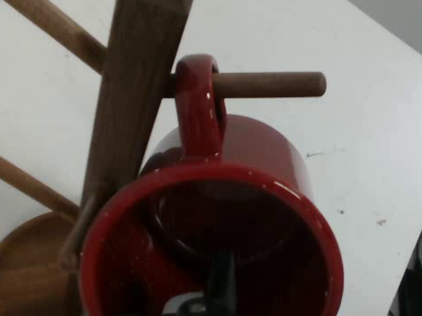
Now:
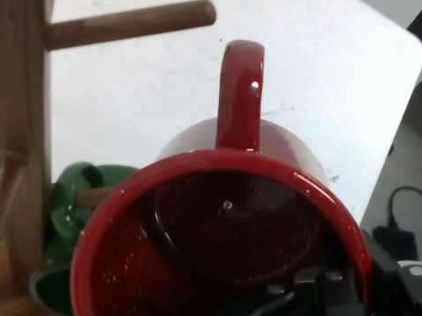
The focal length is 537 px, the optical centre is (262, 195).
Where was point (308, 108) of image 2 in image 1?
[357, 149]
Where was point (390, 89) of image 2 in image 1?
out of view
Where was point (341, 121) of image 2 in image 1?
[389, 164]
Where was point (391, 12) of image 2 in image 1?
out of view
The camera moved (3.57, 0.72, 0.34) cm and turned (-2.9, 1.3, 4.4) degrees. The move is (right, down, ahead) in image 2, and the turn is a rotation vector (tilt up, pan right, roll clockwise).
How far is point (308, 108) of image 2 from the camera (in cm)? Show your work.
Same point in image 1: (357, 149)
Lens distortion: small
With the camera's turn undone = (357, 149) rotated by (2.9, -1.3, -4.4) degrees = (340, 115)
Disparity in x = 340 - 308 = 32 px
Pixels from centre = 340 - 262 = 78 px
Depth = (focal length × move right - pixels from centre × move ahead) / disparity = (537 × 3.57 - 78 × 0.34) / 32 = (1917.09 - 26.52) / 32 = 1890.57 / 32 = 59.1 cm
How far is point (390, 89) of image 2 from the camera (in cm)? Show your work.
Same point in image 1: out of view, so can't triangulate
Depth ≈ 64.0 cm
